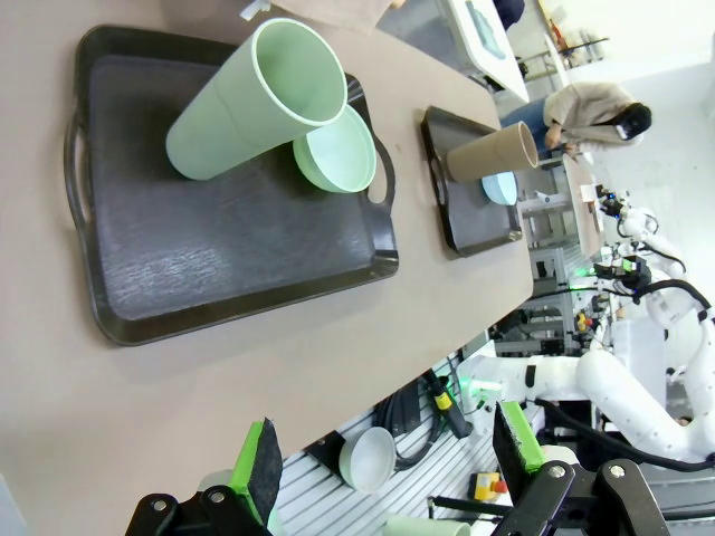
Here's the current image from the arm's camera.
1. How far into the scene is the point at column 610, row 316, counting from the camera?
approx. 2.501 m
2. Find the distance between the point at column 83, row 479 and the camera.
approx. 0.241 m
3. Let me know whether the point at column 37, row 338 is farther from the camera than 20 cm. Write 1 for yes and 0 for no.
1
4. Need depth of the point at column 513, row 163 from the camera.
approx. 0.667 m
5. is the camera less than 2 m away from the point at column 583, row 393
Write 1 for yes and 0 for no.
1
